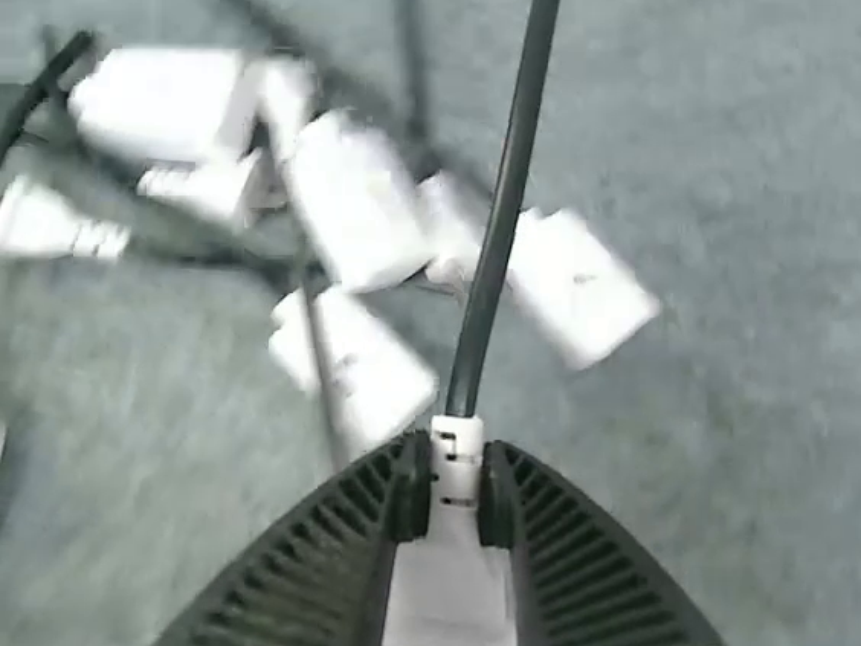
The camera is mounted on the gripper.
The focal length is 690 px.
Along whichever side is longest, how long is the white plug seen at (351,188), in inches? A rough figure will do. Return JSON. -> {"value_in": 2}
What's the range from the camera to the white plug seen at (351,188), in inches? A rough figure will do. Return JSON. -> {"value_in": 9}
